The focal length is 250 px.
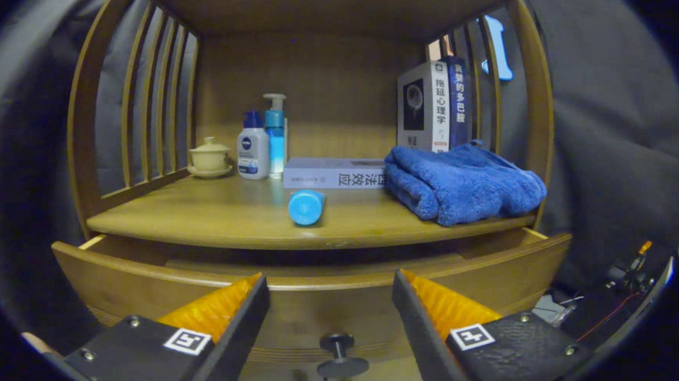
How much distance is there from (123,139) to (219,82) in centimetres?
31.1

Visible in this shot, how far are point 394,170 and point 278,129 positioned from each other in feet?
0.804

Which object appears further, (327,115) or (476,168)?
(327,115)

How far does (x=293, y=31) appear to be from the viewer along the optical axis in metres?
0.461

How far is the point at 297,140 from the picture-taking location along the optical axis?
1.776ft

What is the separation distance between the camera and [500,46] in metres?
0.613

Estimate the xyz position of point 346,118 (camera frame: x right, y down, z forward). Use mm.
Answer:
(16, -185, 544)

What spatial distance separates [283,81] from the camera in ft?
1.645

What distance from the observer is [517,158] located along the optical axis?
747mm

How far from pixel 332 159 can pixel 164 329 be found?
0.490 metres

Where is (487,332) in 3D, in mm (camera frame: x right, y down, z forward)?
(55, 61, 66)

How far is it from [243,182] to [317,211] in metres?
0.241

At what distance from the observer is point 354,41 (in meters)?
0.495

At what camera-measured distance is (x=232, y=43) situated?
455 mm

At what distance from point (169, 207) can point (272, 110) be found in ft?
0.908

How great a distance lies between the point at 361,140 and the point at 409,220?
0.343 m

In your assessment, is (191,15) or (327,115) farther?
(327,115)

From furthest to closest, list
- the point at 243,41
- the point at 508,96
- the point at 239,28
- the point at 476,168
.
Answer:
the point at 508,96, the point at 243,41, the point at 239,28, the point at 476,168

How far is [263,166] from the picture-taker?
1.470ft

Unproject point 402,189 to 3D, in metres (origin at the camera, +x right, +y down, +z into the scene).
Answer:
(0.078, -0.001, 0.309)

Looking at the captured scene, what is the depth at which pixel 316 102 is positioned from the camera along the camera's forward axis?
525mm

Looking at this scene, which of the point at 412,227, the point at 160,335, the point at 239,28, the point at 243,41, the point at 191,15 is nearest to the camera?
the point at 160,335

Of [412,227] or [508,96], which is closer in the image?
[412,227]
